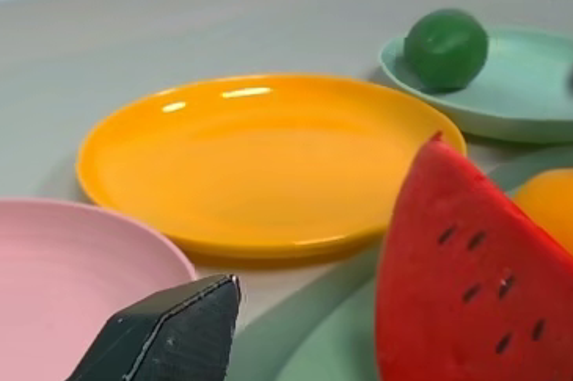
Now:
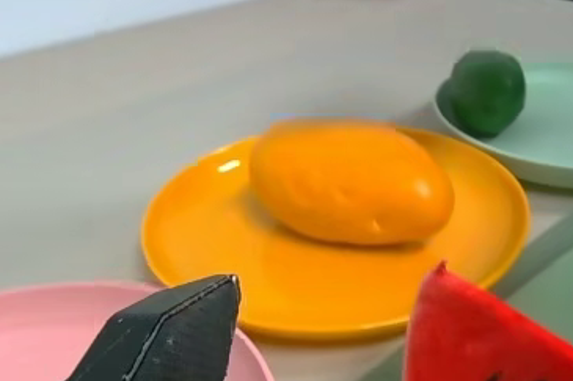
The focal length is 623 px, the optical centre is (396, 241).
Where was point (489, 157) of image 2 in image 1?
[435, 110]
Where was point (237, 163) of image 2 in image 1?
[182, 105]
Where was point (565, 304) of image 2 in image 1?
hidden
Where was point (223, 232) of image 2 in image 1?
[163, 164]
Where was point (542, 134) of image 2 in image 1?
[487, 92]
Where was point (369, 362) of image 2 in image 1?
[302, 280]
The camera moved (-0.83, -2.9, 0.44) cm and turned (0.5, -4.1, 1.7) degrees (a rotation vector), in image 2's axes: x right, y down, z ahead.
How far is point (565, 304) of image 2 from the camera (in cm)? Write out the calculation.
Match in image 1: hidden, so can't triangulate
Estimated depth ≈ 27.0 cm
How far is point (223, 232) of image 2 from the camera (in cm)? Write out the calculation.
Match in image 1: (163, 164)
Lens distortion: small
Without the rotation = (163, 164) rotated by (-0.5, 4.1, -1.7) degrees = (211, 177)
Parallax in y = 177 − 232 = -55 px
Pixels from centre = 177 − 241 = -64 px
Depth = (focal length × move down − pixels from centre × move ahead) / parallax = (623 × (-2.9) − (-64) × 0.44) / (-55) = (-1806.7 − (-28.16)) / (-55) = -1778.54 / (-55) = 32.3 cm
